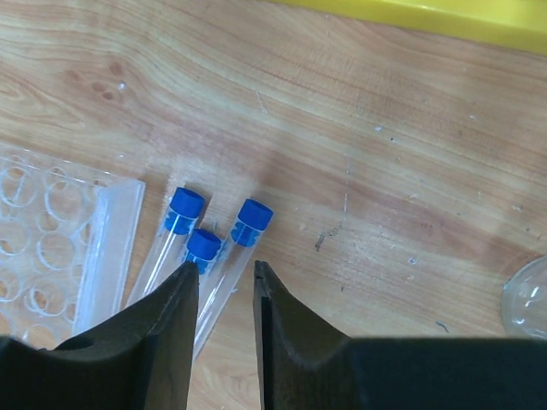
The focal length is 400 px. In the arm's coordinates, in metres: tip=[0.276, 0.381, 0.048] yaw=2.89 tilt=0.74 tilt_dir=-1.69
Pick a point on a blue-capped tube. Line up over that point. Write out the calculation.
Blue-capped tube: pixel (254, 217)
Spot straight below the gripper: (233, 258)
Gap right in the image ~ 0.010 m
Gap up in the image ~ 0.019 m
Image right, in the arm's axes = (cos(yaw), sin(yaw)) = (cos(2.89), sin(2.89)) = (-0.969, 0.249)
Image up, in the arm's axes = (-sin(yaw), cos(yaw)) = (-0.249, -0.969)
Move = gap right * image right + gap up * image up = 0.010 * (-0.969, 0.249) + 0.019 * (-0.249, -0.969) = (-0.014, -0.016) m
New position = tip + move = (0.276, 0.381) + (-0.014, -0.016) = (0.262, 0.365) m
Distance to move = sqrt((-0.014)**2 + (-0.016)**2) = 0.021 m
Lined up before the move (within 0.02 m)? 0.021 >= 0.02, so no
